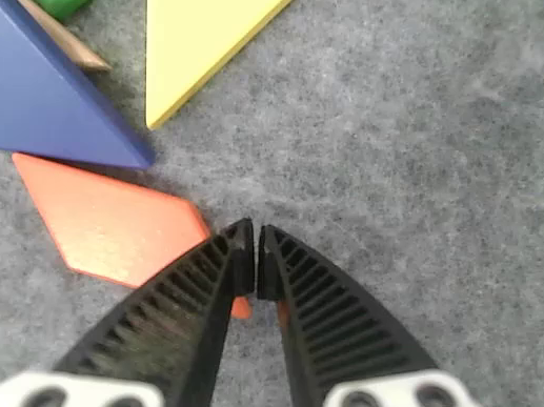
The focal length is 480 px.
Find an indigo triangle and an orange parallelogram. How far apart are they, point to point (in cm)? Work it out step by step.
Indigo triangle: at (28, 85), depth ≈ 12.9 cm
Orange parallelogram: at (114, 227), depth ≈ 13.3 cm
Offset in the image plane ≈ 4.4 cm
Depth offset = 13.3 − 12.9 = 0.4 cm
Straight-line distance = √(offset in the image plane² + depth offset²) = √(4.4² + 0.4²) = 4.4 cm
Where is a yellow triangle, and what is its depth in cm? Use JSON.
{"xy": [209, 0], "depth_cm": 14.1}
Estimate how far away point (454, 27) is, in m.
0.145
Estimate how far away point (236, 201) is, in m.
0.141
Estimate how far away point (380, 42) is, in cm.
14.5
